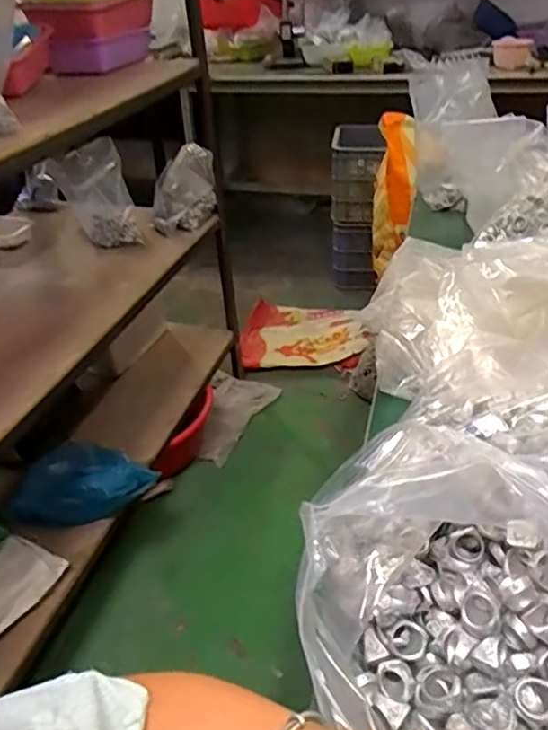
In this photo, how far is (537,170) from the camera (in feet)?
3.772

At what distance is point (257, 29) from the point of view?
223.6cm

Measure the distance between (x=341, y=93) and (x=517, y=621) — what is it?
2.423 m

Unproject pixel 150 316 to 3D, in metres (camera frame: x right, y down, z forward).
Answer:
(-0.341, -0.134, 1.647)

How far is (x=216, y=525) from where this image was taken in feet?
5.043

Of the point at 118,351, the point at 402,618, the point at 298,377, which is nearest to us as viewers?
the point at 402,618

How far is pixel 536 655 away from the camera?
0.407 metres

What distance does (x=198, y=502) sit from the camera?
1.578m

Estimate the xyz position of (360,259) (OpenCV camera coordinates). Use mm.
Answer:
(339, -414, 2323)

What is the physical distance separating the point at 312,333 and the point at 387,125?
0.767 metres

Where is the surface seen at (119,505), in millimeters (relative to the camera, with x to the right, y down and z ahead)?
(-317, 287, 1222)

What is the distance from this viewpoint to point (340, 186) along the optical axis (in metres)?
2.118

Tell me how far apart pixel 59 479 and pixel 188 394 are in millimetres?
421

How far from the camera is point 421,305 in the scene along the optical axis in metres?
0.761

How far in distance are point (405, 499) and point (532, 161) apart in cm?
95.4

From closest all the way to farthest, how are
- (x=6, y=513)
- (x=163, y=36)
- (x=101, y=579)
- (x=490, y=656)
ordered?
(x=490, y=656) → (x=6, y=513) → (x=101, y=579) → (x=163, y=36)

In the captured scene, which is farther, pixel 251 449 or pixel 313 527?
pixel 251 449

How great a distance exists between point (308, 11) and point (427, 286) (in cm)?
191.8

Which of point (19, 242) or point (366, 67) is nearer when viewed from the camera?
point (19, 242)

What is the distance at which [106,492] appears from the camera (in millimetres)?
1210

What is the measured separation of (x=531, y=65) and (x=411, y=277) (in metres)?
1.606

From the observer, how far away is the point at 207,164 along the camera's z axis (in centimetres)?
142.8

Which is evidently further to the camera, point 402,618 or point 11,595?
point 11,595
